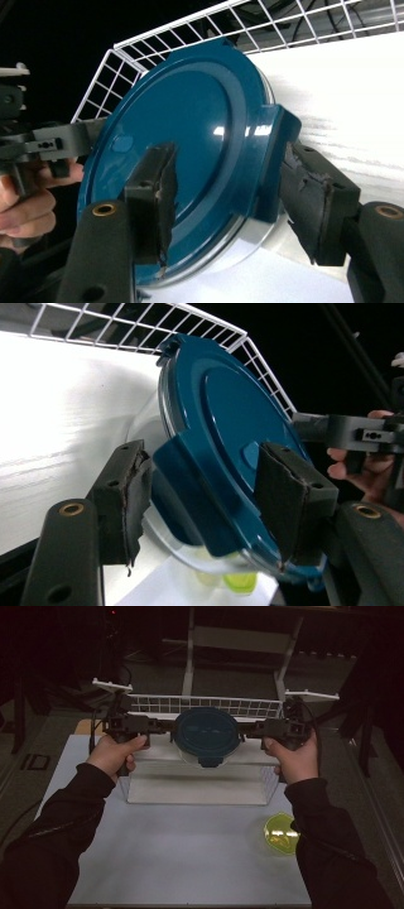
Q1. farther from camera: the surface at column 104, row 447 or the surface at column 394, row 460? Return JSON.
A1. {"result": "surface at column 394, row 460"}

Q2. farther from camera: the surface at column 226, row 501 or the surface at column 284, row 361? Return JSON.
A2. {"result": "surface at column 284, row 361"}

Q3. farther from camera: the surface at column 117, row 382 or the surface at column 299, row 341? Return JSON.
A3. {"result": "surface at column 299, row 341"}

